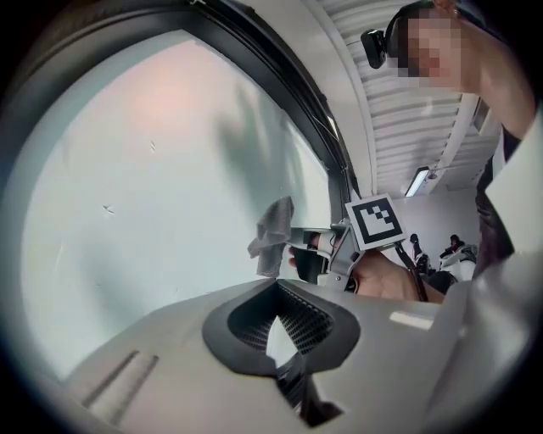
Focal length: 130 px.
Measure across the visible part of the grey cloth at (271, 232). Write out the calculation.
Real span ≈ 12.9 cm
Edges: (259, 275), (282, 198)
Apparent span = sqrt((282 - 259)^2 + (275 - 198)^2) = 80 px
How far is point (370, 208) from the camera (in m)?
0.143
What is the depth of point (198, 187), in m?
0.147
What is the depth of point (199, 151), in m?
0.151
